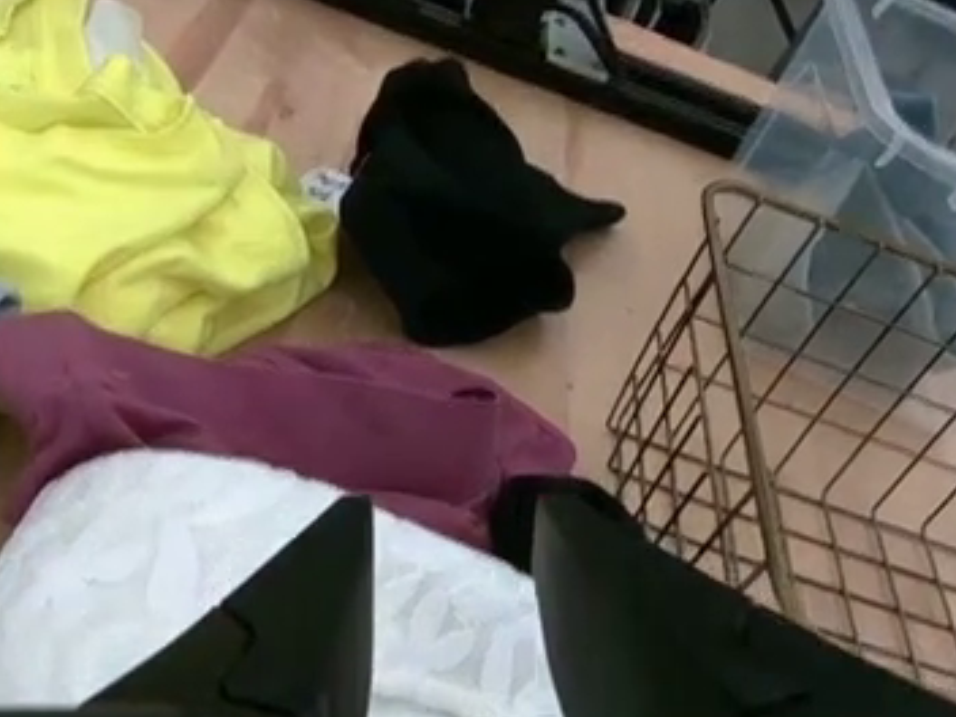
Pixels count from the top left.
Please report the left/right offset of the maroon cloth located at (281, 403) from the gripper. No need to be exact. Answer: From here, 0.04 metres to the left.
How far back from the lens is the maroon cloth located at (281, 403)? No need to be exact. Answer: I'd say 0.30 metres.
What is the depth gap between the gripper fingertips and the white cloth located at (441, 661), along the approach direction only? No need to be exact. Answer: That'd be 0.10 metres.
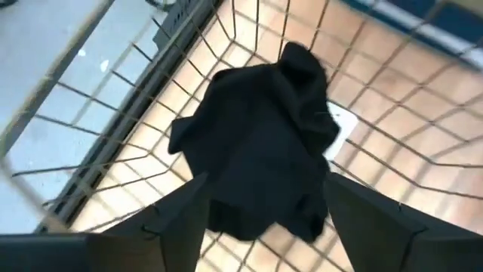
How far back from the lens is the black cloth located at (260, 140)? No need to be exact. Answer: I'd say 0.18 metres.
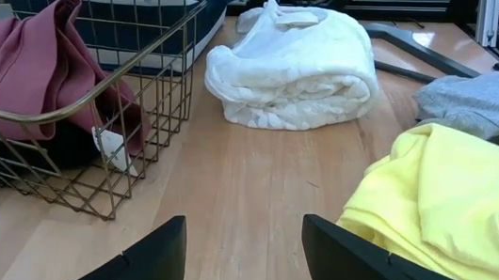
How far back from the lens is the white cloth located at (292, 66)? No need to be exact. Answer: I'd say 0.29 metres.
